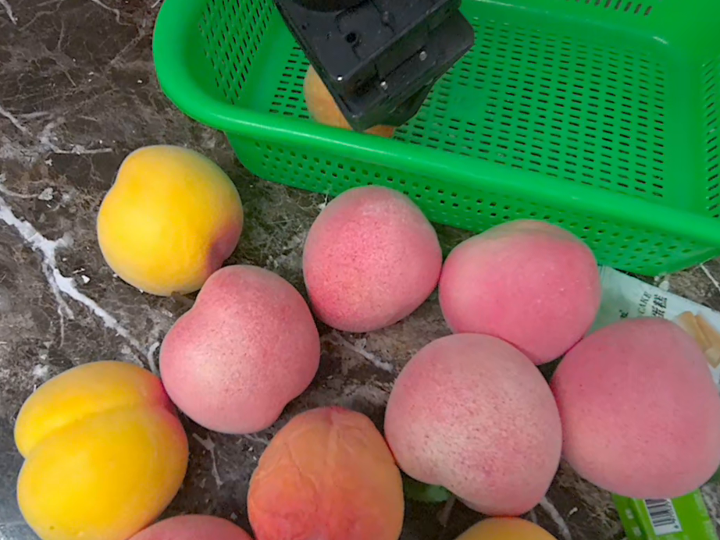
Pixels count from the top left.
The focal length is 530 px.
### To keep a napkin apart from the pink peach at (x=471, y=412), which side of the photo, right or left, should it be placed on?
Left.

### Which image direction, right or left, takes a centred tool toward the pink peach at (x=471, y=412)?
Right.

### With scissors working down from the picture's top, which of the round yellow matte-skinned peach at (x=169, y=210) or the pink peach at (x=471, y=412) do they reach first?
The round yellow matte-skinned peach.

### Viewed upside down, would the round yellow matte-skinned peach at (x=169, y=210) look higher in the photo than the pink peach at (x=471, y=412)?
No.

